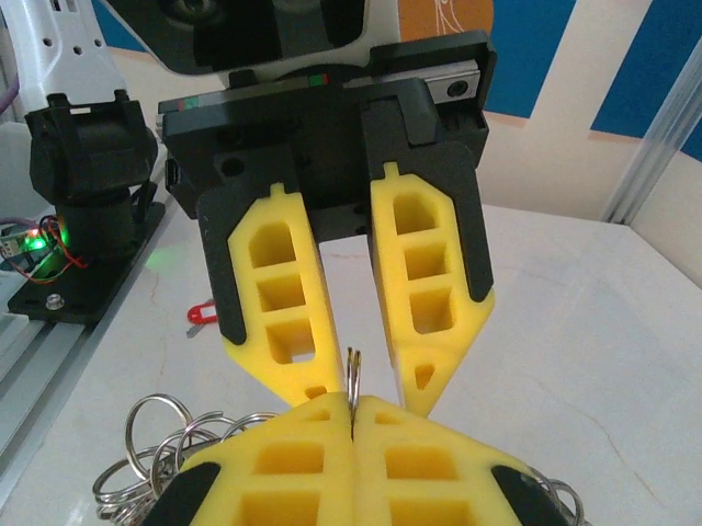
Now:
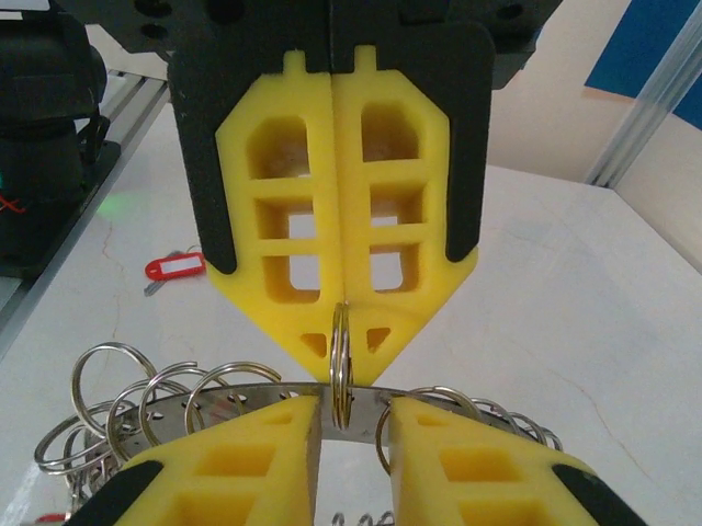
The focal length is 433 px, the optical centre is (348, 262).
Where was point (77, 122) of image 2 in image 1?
[131, 188]
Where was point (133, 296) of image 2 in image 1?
[177, 339]
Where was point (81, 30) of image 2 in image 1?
[138, 115]
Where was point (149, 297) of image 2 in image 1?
[191, 339]
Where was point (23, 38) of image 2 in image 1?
[96, 125]
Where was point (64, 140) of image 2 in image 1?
[121, 205]
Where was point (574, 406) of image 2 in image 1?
[590, 436]
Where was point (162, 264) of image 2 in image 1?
[202, 309]
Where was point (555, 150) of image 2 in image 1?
[568, 190]
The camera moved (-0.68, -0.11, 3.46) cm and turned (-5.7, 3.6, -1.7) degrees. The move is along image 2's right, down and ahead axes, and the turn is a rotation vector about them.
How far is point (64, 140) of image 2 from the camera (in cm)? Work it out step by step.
Match in image 1: (121, 205)
Lens distortion: small
With the camera's turn undone = (121, 205) rotated by (5.7, -3.6, 1.7) degrees = (83, 150)
Shift in x = 83 − 64 = 19 px
Pixels from centre = 83 − 348 = -265 px
Depth = (focal length × move right − pixels from centre × move ahead) / shift = (433 × (-0.68) − (-265) × 3.46) / 19 = (-294.44 − (-916.9)) / 19 = 622.46 / 19 = 32.8 cm
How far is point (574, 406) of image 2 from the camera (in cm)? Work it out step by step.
Match in image 1: (590, 436)
Lens distortion: small
With the camera's turn undone = (590, 436) rotated by (5.7, -3.6, 1.7) degrees = (544, 389)
Shift in x = 544 − 574 = -30 px
Pixels from centre = 544 − 348 = 196 px
Depth = (focal length × move right − pixels from centre × move ahead) / shift = (433 × (-0.68) − 196 × 3.46) / (-30) = (-294.44 − 678.16) / (-30) = -972.6 / (-30) = 32.4 cm
